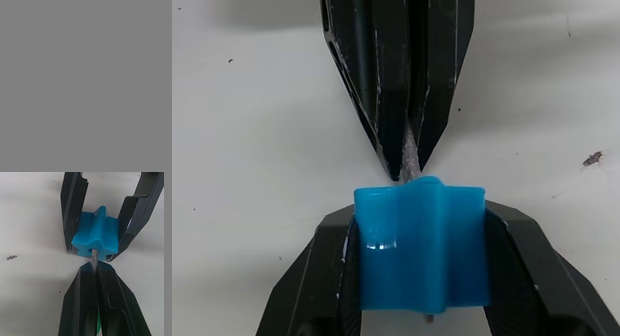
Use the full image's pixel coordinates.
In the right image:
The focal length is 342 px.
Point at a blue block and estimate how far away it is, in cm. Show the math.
Position in the image: (422, 245)
Endpoints: (418, 179), (426, 313)
Size in pixels = √((426 − 418)² + (313 − 179)²) = 134 px
True size ≈ 2.9 cm
Distance from the camera = focal length × true size ÷ size in pixels = 342 × 2.9 ÷ 134 = 7.4 cm
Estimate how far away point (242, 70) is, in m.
0.113
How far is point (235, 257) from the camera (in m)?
0.099
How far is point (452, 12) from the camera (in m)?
0.078
